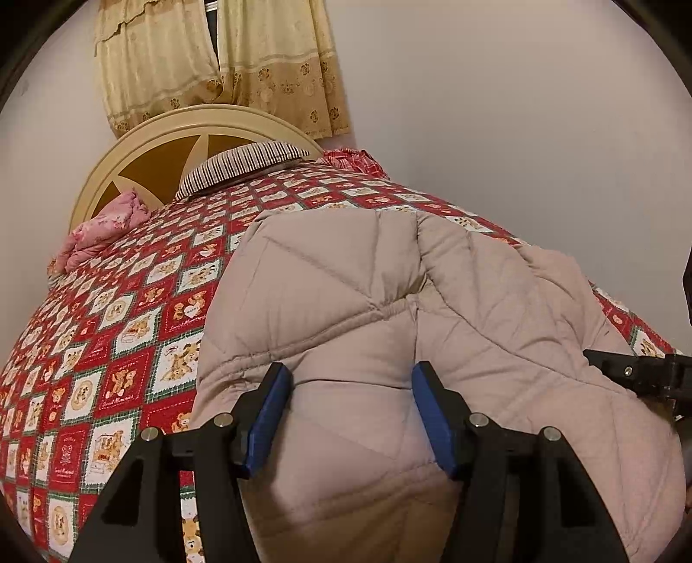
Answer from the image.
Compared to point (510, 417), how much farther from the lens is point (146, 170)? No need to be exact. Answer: With point (510, 417) set to zero depth, point (146, 170) sits at 935 mm.
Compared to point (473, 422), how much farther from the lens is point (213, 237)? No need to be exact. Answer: With point (473, 422) set to zero depth, point (213, 237) sits at 431 mm.
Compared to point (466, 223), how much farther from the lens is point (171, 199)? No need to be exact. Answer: With point (466, 223) set to zero depth, point (171, 199) sits at 758 mm.
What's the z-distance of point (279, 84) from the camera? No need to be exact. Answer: The depth of point (279, 84) is 1100 mm.
